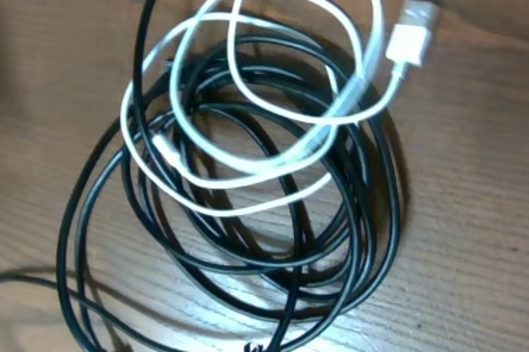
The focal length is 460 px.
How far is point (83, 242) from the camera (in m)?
0.277
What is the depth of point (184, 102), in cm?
22.9
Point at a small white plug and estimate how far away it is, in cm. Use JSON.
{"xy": [410, 38], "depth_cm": 19.8}
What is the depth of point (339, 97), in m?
0.210
